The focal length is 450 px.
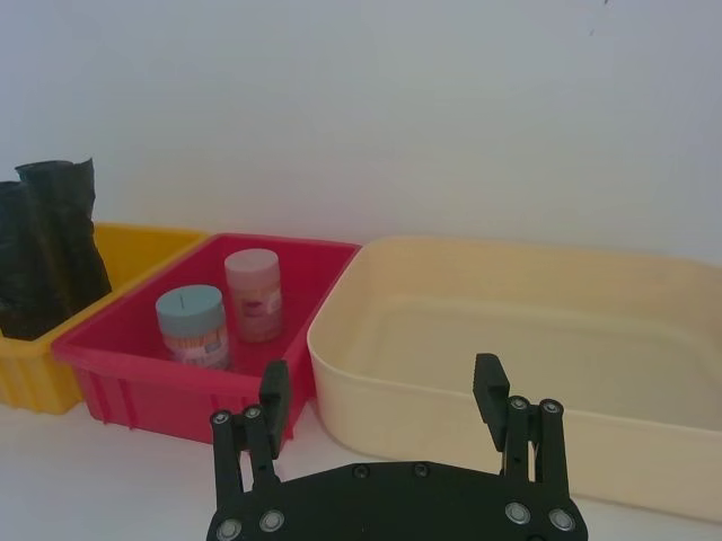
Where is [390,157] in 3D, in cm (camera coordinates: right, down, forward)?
(3.3, -12.6, 49.8)

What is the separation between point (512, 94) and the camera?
1.465 ft

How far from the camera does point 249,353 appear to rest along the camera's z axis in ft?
1.377

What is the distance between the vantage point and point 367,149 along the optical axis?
500mm

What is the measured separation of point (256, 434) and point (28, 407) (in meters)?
0.322

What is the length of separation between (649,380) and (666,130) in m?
0.242

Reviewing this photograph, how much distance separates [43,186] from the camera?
409mm

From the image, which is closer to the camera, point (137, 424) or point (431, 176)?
point (137, 424)

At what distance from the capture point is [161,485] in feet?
0.954

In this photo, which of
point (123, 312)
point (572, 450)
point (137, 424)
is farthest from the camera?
point (123, 312)

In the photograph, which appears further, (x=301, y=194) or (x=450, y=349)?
(x=301, y=194)

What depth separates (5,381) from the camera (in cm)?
33.9

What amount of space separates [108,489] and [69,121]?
0.488 meters

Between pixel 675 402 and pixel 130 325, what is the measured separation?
45.8 cm

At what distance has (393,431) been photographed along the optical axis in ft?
0.928

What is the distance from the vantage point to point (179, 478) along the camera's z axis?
296mm

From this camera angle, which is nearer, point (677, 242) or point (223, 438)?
point (223, 438)

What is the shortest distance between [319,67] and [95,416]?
1.288 feet

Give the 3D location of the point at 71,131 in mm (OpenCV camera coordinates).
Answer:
(-378, -181, 575)

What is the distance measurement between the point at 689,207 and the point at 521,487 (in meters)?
0.472

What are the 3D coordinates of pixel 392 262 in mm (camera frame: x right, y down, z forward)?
(34, -8, 492)

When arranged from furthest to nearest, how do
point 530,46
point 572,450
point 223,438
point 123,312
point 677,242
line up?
point 677,242, point 530,46, point 123,312, point 572,450, point 223,438

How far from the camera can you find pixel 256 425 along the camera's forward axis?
0.139m
